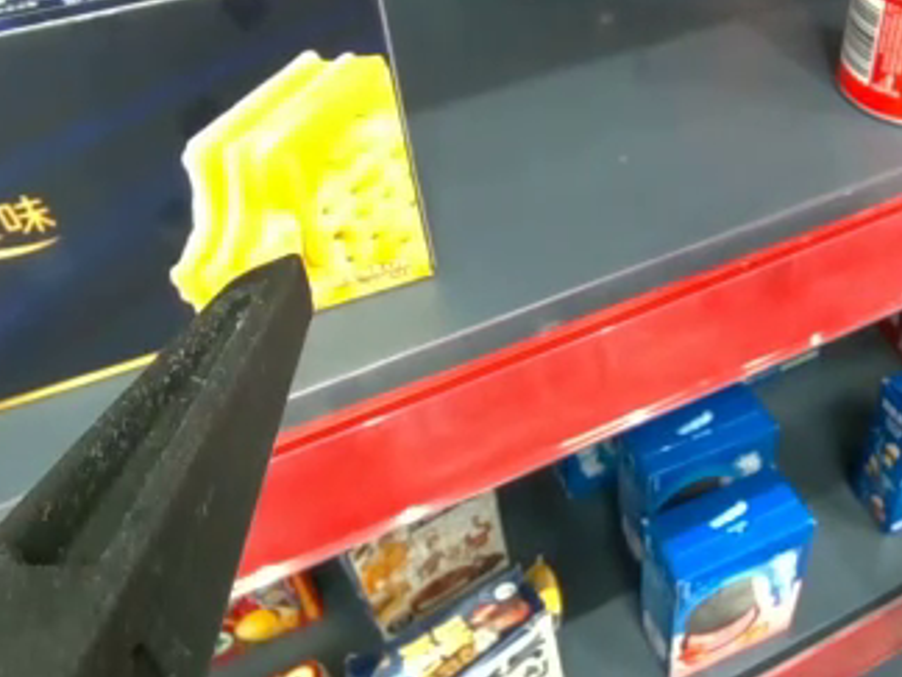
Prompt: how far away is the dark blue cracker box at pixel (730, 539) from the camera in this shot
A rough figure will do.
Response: 21 inches

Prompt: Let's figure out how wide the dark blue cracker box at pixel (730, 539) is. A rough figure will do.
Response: 5 inches

